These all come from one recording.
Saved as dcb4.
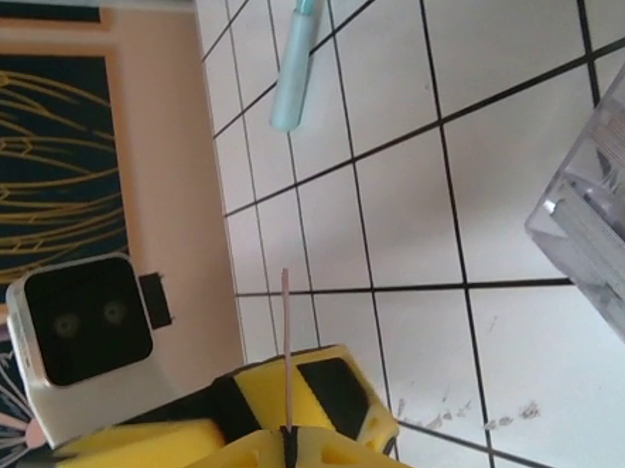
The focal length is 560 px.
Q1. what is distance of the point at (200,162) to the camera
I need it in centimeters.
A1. 76.6 cm

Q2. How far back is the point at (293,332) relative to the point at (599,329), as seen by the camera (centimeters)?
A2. 29.4 cm

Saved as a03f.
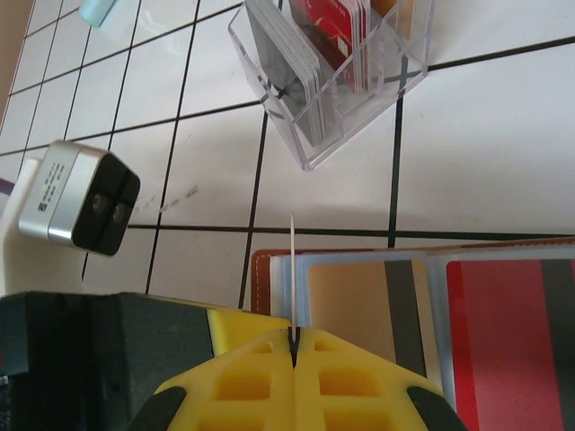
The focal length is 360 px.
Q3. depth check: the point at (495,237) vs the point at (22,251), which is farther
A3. the point at (495,237)

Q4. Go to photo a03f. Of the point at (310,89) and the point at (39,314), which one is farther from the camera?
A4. the point at (310,89)

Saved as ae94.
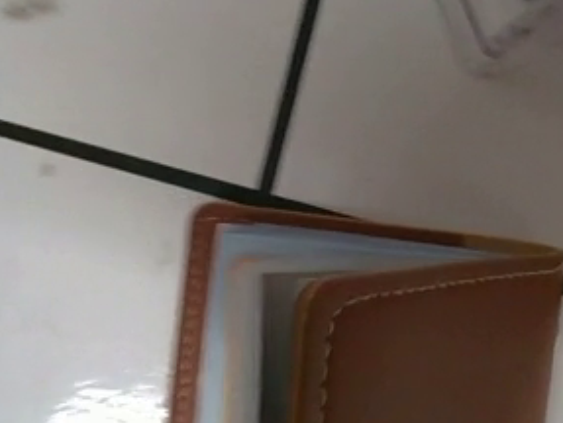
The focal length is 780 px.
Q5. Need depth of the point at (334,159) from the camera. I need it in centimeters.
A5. 16.7 cm

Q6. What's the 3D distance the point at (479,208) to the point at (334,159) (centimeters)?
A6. 3.2 cm

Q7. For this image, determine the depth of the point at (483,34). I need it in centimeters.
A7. 15.8 cm

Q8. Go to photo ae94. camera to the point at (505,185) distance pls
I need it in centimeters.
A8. 15.9 cm

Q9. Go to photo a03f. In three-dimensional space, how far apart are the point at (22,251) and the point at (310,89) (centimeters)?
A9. 15.3 cm

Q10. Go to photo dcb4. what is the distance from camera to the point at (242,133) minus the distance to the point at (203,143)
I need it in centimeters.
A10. -13.2 cm

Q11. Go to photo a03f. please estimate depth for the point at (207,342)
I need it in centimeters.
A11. 12.8 cm

